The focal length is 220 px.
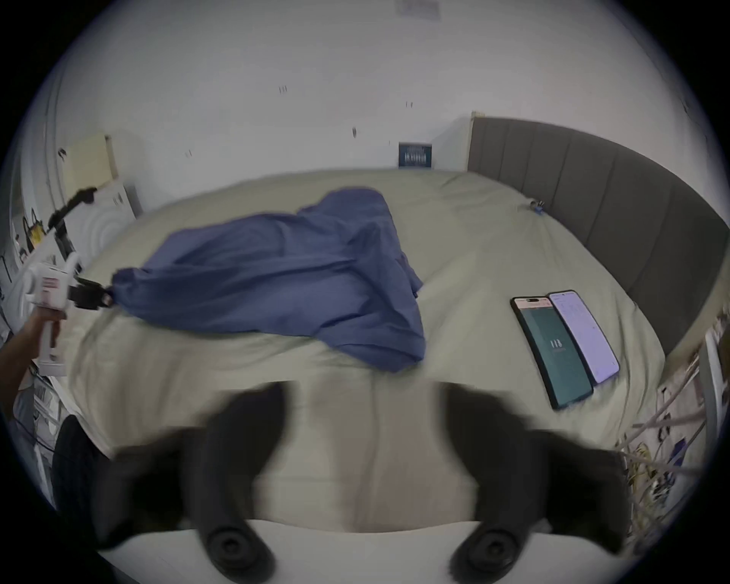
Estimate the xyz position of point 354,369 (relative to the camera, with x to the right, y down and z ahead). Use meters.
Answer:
(-0.010, 0.076, 0.202)

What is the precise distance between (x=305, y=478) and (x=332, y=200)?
18.46 inches

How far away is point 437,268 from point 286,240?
0.840 ft

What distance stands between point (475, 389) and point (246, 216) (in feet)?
1.866

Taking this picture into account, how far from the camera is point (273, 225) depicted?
0.405 meters

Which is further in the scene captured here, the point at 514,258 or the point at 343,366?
the point at 514,258

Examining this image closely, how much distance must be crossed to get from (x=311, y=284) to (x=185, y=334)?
193 mm

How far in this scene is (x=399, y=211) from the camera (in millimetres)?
455

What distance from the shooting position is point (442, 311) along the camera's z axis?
252 mm

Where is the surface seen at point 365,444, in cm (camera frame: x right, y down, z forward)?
(0.0, 12.7, 15.1)

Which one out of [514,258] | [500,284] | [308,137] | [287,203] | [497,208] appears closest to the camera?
[500,284]

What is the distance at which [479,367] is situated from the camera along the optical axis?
7.81 inches

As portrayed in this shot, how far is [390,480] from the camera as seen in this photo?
0.129m

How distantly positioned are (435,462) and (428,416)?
0.043 metres

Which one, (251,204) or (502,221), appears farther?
(251,204)

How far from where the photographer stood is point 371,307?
0.227 metres

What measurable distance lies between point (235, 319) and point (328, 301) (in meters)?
0.116

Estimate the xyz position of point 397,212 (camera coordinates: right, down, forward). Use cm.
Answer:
(7.1, -17.4, 44.9)

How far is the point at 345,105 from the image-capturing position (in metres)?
0.778

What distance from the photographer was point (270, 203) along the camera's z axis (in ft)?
1.784

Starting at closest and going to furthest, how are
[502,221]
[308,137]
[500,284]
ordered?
[500,284], [502,221], [308,137]

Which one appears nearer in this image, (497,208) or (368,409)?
(368,409)

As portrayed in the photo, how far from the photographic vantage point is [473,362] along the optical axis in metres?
0.203
